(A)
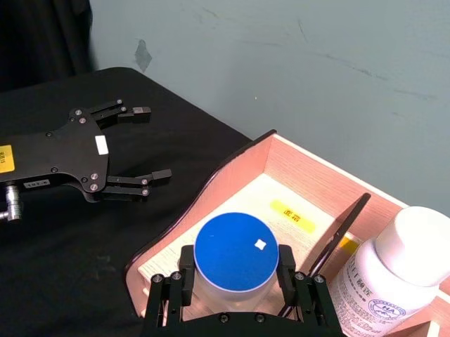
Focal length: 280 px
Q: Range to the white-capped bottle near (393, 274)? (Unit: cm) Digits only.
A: 14.6
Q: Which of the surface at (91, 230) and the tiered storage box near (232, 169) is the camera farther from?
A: surface at (91, 230)
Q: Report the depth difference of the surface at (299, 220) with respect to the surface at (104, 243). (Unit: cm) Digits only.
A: -5.4
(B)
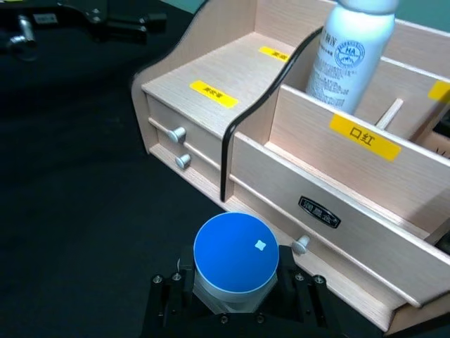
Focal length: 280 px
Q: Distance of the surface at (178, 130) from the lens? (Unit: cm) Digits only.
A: 24.6
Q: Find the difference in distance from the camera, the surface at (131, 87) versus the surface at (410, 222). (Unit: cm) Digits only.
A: 4.1
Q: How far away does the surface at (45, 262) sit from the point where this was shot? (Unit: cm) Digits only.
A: 22.8
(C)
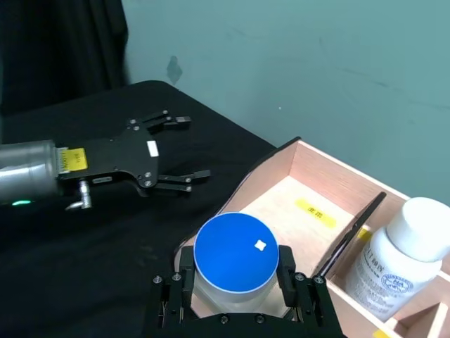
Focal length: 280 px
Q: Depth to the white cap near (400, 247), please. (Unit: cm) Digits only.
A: 17.8
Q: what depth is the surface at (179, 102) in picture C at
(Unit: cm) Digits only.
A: 67.8
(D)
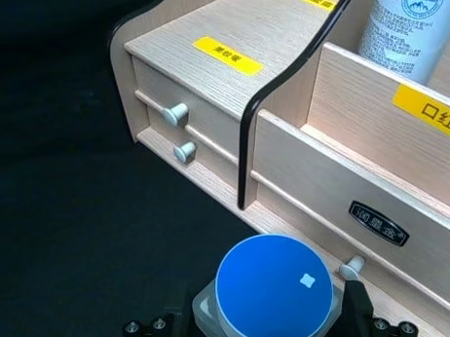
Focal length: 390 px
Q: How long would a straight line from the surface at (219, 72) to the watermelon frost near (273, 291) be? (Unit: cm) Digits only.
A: 13.0
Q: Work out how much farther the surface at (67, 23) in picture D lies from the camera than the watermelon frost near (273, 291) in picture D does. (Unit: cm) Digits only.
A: 25.7
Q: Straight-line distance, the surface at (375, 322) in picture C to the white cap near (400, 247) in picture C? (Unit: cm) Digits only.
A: 6.7
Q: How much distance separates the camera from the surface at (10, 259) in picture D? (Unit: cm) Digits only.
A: 24.4
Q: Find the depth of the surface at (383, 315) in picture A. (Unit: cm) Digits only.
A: 15.8
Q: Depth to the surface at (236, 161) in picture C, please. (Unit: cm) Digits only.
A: 51.6
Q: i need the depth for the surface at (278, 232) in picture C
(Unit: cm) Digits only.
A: 28.9
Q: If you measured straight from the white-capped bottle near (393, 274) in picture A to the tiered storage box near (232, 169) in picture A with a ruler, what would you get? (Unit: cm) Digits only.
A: 15.1
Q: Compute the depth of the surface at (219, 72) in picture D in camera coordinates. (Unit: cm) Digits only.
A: 23.1
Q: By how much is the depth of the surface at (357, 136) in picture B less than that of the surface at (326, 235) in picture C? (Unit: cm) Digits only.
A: 9.1
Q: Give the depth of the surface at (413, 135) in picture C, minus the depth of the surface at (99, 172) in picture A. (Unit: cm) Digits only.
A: 13.1
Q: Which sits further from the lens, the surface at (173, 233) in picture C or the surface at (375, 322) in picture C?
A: surface at (173, 233) in picture C
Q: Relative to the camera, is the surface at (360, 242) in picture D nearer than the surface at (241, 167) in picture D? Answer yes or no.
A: yes
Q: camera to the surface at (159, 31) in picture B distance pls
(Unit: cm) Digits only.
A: 29.1
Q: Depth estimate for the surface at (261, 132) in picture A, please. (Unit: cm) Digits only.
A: 50.2
